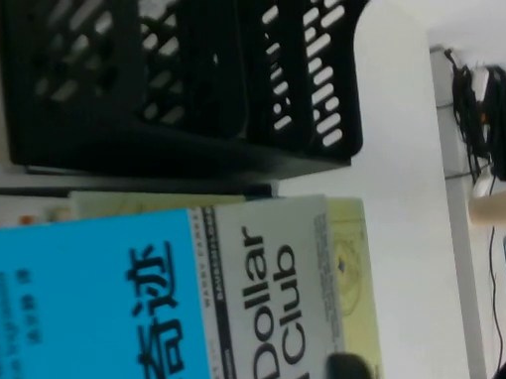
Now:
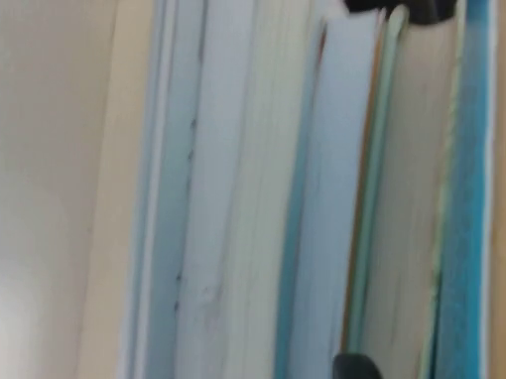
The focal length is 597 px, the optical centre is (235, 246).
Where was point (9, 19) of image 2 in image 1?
out of view
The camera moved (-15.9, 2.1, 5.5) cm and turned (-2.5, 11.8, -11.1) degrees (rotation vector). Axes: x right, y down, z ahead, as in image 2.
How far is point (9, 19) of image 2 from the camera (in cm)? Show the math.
Same point in image 1: out of view, so can't triangulate
Depth ≈ 17.0 cm
